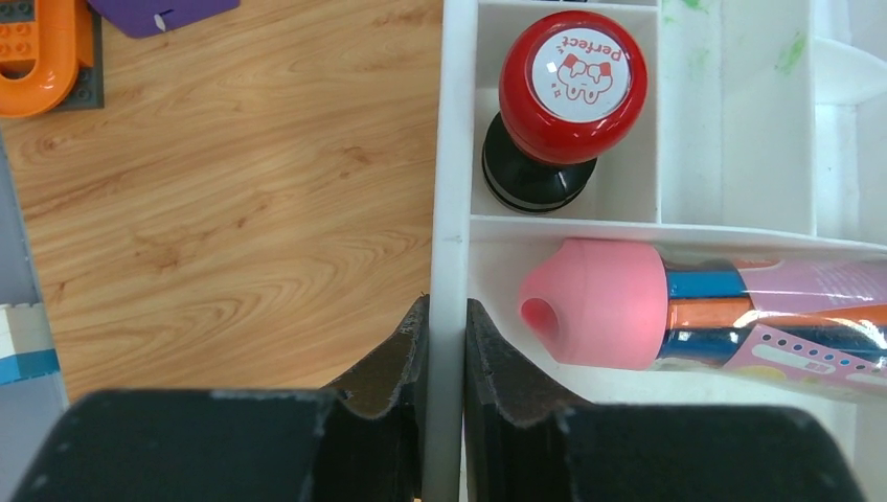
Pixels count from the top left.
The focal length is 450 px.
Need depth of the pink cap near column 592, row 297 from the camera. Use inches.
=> Approximately 5.1 in.
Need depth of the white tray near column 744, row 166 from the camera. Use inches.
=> Approximately 6.5 in.
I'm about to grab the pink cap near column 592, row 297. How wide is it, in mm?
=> Around 43 mm across.
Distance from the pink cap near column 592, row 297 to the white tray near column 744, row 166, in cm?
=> I get 8.7 cm.
